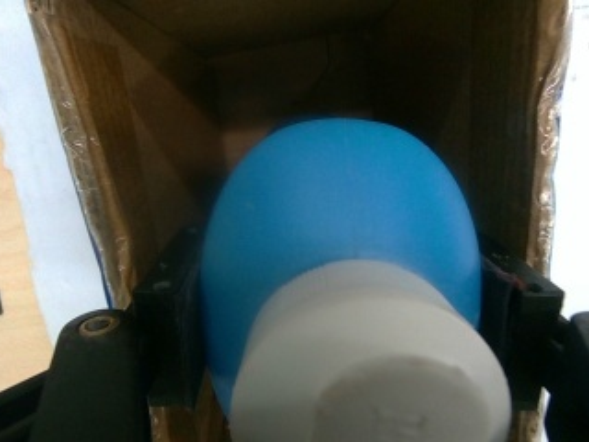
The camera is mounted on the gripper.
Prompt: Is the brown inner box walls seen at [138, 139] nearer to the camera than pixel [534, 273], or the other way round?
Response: Pixel [534, 273].

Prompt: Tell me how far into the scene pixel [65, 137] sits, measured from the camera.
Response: 8.0 cm.

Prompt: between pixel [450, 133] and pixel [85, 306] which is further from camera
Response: Pixel [85, 306].

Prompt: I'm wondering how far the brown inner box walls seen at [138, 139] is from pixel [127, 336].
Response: 6.1 cm.

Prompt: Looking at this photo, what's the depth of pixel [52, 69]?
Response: 7.6 cm.

